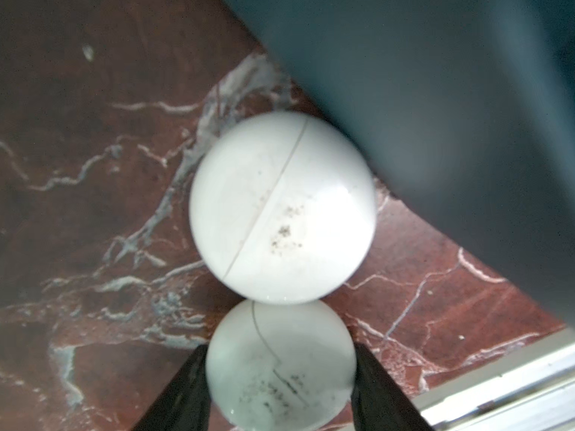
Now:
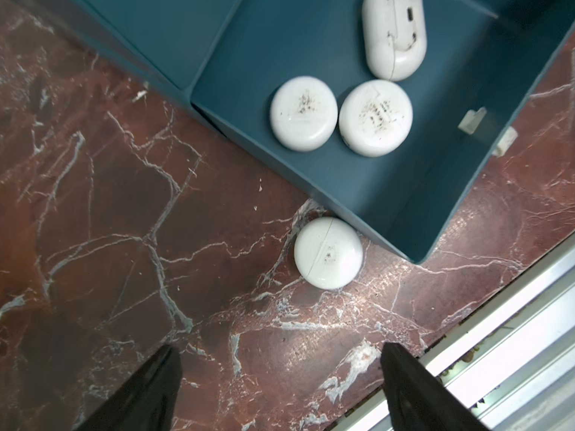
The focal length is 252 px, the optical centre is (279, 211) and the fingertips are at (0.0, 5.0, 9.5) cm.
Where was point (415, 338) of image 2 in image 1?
[413, 377]
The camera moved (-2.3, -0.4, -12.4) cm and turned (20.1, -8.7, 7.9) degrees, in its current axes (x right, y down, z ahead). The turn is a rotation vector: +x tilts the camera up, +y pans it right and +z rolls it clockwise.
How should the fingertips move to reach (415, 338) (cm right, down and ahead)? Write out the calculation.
In image 1: (413, 377)
Lens distortion: small
Corrected for the turn = (413, 377) rotated by (-20.1, 8.7, -7.9) degrees = (584, 554)
Disparity in y = 554 − 338 = 216 px
Pixels from centre = 554 − 211 = 343 px
Depth = (focal length × move down − pixels from centre × move ahead) ÷ disparity = (252 × (-0.4) − 343 × (-12.4)) ÷ 216 = (-100.8 − (-4253.2)) ÷ 216 = 4152.4 ÷ 216 = 19.2 cm
Right of the camera ≈ 10.4 cm
Down from the camera ≈ 9.1 cm
From the fingertips = (right, down, depth) − fingertips = (10.4, 9.1, 19.2) − (0.0, 5.0, 9.5) = (10.4, 4.1, 9.7) cm
Between the fingers? no
